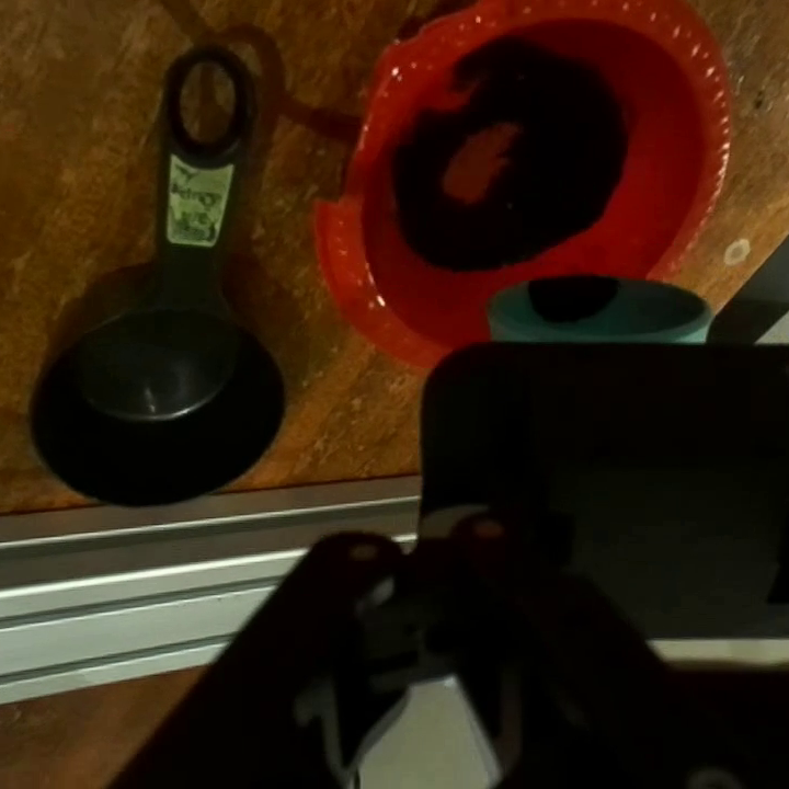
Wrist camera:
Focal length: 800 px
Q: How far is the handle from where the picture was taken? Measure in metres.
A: 0.224 metres
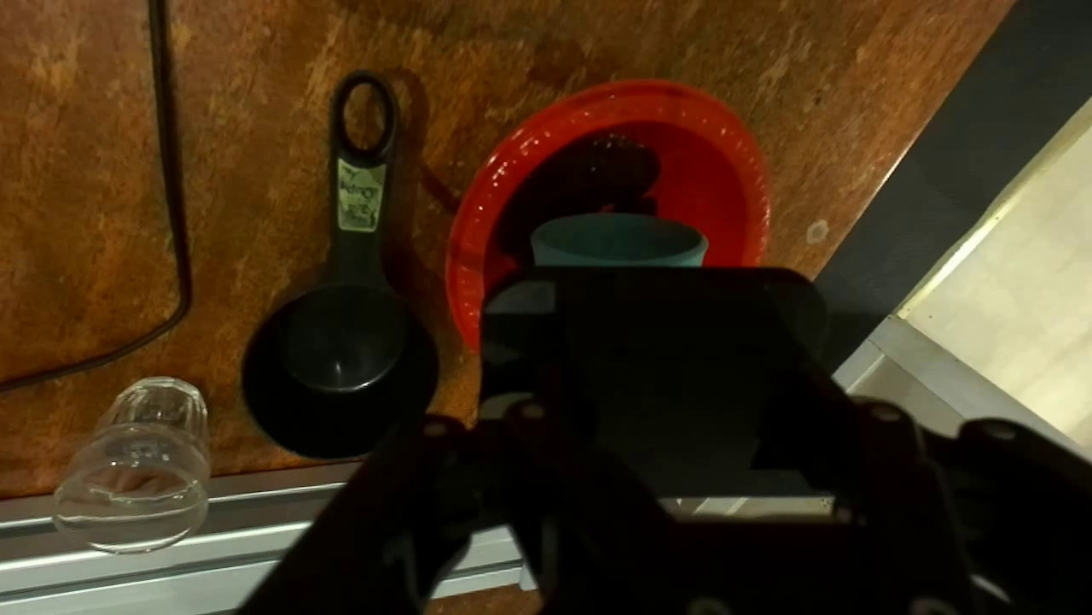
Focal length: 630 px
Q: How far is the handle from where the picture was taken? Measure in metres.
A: 0.225 metres
